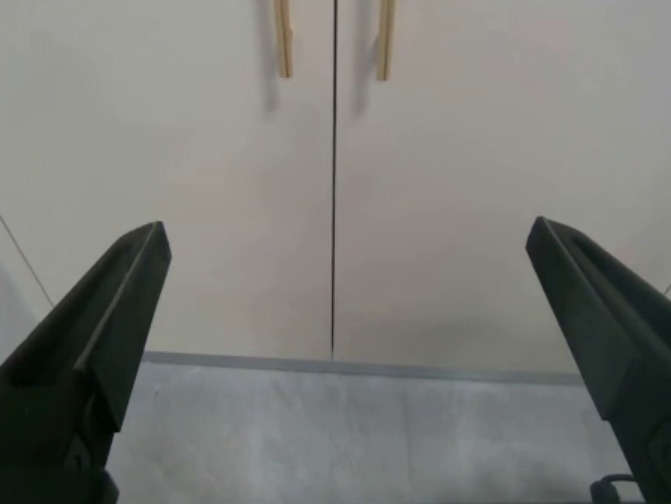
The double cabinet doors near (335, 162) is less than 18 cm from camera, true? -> No.
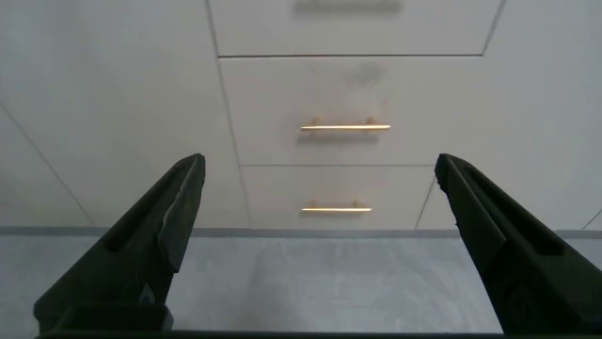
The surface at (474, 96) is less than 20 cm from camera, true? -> No.
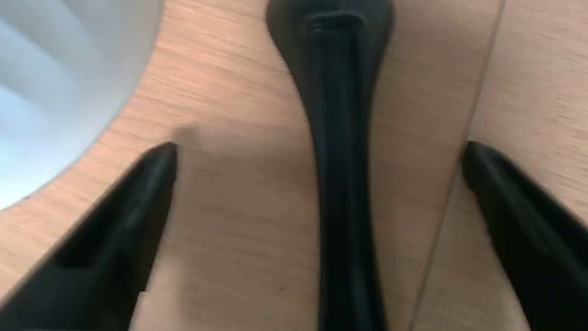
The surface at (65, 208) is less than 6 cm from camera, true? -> No.
